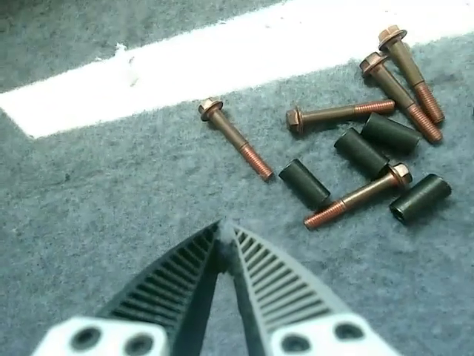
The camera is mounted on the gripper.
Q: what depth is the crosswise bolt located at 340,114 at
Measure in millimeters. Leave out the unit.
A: 237
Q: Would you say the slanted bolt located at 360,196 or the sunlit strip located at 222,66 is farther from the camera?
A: sunlit strip
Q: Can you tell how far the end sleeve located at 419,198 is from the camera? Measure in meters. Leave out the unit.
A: 0.21
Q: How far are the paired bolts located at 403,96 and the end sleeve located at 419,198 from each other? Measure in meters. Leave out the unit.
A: 0.07
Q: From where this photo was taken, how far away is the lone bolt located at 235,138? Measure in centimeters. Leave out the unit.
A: 25
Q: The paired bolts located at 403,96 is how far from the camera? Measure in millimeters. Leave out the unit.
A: 231
